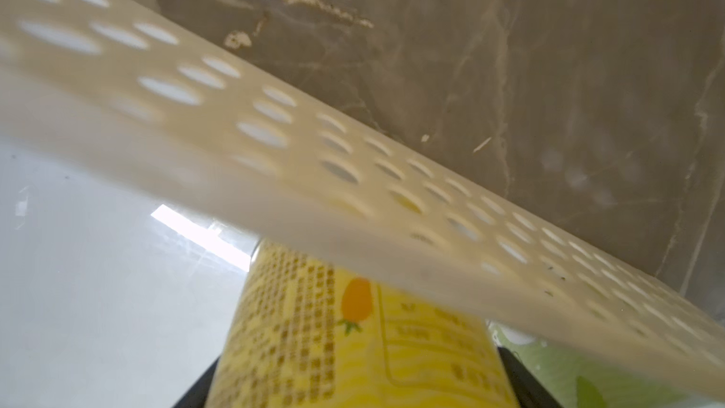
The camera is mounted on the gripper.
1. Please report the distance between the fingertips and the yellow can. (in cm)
Looks like 4.9 centimetres.
